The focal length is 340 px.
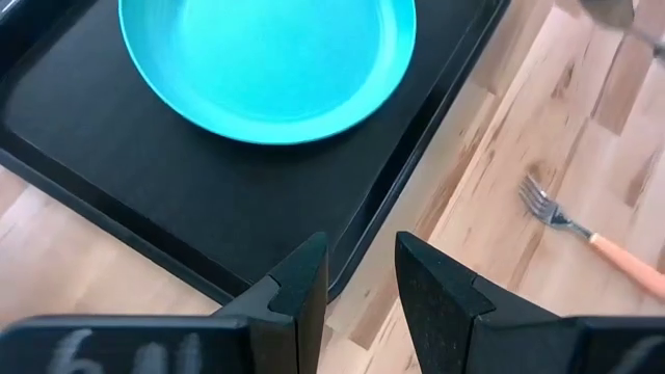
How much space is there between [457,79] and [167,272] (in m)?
0.316

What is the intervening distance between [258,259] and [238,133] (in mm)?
106

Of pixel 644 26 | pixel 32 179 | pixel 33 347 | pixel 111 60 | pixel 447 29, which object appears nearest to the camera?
pixel 33 347

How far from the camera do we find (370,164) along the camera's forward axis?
1.034 feet

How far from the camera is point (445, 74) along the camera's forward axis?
1.120ft

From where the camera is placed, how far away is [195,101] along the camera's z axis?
280mm

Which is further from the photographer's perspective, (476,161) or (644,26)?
(644,26)

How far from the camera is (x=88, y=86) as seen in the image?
289 millimetres

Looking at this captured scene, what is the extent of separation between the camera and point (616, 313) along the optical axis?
32.7cm

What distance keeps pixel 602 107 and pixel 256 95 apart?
371mm

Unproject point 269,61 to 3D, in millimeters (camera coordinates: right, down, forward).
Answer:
(-60, -118, 310)

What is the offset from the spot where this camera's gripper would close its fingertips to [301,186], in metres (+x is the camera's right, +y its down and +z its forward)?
(-0.040, -0.022, 0.192)

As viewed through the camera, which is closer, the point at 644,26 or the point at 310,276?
the point at 310,276

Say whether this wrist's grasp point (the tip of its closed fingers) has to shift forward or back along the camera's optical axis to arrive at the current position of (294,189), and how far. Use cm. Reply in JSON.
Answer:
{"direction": "forward", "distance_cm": 19.1}

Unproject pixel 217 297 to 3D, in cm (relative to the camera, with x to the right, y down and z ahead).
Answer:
(-9.0, 8.3, 25.8)

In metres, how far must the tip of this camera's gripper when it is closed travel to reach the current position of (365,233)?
0.182

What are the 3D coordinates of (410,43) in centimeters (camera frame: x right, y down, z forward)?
(6.9, -13.3, 30.2)

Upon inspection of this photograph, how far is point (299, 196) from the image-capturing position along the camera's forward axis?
0.985 ft

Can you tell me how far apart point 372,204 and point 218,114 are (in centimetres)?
15.3

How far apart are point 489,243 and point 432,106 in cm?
14.3

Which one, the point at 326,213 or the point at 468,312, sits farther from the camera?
the point at 326,213

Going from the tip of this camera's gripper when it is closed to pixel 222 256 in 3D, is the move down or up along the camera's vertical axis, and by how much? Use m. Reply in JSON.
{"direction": "down", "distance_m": 0.036}

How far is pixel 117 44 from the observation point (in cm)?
29.9

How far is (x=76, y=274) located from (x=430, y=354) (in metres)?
0.296

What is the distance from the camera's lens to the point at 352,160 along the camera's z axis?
1.028ft

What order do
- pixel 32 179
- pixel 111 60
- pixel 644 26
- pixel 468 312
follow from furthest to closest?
pixel 644 26 → pixel 111 60 → pixel 32 179 → pixel 468 312

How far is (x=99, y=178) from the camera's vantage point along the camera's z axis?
0.278 m
